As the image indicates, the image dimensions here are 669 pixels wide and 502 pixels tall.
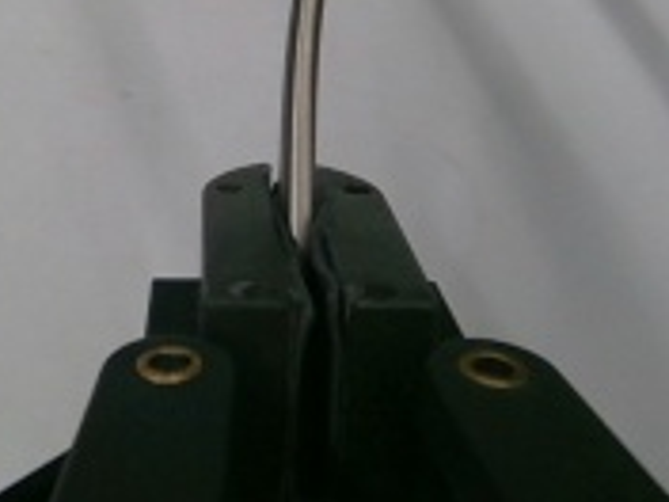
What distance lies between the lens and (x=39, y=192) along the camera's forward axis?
0.543 feet

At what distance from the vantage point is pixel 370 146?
0.571 ft

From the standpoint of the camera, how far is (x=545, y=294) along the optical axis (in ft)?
0.55

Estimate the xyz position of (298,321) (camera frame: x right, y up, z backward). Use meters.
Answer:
(-0.004, -0.006, -0.079)

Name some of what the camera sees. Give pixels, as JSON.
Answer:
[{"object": "thin metal handle", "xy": [302, 58]}]

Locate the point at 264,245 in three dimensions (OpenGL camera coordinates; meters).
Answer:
(-0.008, 0.001, -0.090)

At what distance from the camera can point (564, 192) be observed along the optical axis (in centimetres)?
17.4

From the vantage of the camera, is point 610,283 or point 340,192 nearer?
point 340,192

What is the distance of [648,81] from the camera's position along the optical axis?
0.18m

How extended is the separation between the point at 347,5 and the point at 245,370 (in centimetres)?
12.6

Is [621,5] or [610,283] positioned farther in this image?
[621,5]

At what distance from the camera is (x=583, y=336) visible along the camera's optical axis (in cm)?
16.6

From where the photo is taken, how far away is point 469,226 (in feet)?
0.56

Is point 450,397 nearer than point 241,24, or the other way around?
point 450,397

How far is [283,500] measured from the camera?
0.08 metres

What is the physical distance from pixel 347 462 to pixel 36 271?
0.336 ft

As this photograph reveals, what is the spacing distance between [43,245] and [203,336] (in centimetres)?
9.7

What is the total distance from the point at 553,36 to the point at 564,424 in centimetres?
13.5
